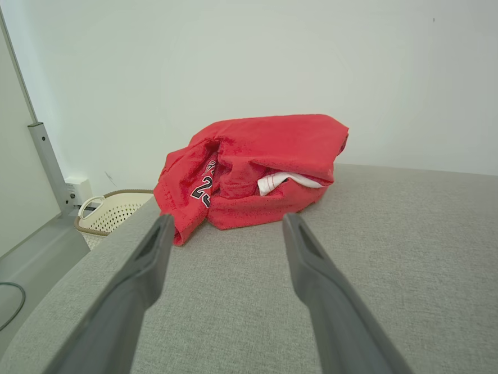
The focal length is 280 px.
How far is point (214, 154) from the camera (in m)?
0.33
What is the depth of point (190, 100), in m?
0.69
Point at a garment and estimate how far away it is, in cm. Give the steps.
Pixel: (259, 168)
Opposite edges: (154, 195), (345, 146)
Size in pixels = √((345 - 154)² + (195 - 146)²) = 197 px
Physical size ≈ 21.4 cm
Distance = focal length · physical size / size in pixels = 280 · 21.4 / 197 = 30.4 cm
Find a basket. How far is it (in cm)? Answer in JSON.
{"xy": [112, 211], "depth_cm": 84.9}
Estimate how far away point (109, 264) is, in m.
0.29
